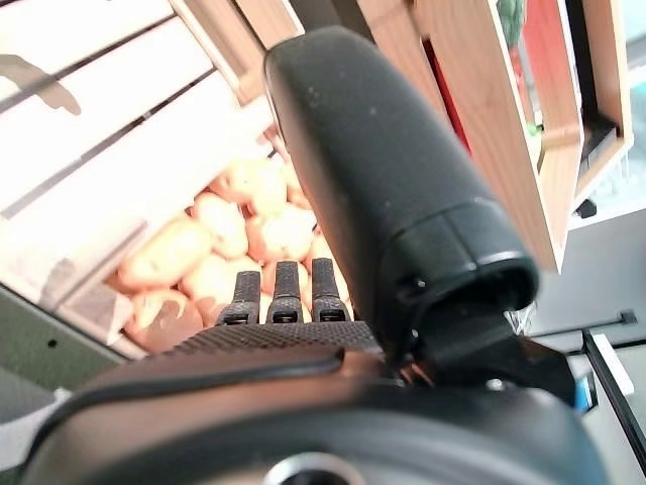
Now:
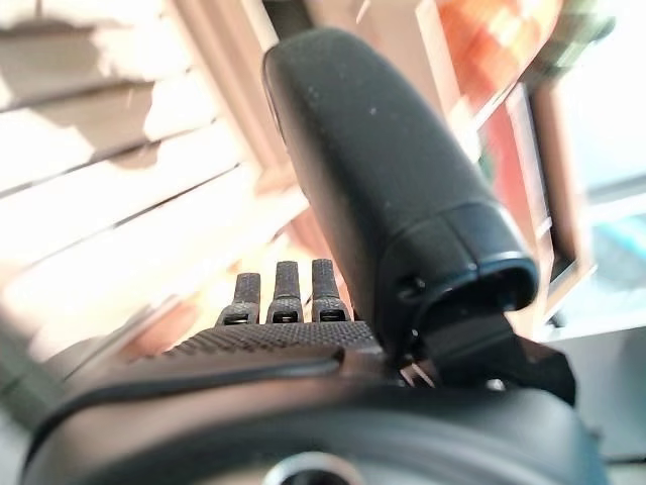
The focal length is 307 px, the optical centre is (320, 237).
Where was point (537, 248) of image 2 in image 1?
[573, 121]
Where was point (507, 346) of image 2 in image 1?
on the gripper
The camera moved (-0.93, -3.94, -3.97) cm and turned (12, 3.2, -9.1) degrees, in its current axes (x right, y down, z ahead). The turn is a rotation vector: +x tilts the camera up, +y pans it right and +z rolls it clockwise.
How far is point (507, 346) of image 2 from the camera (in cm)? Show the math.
In image 1: it moves with the camera, so can't triangulate
Depth by eye ≈ 5.5 cm
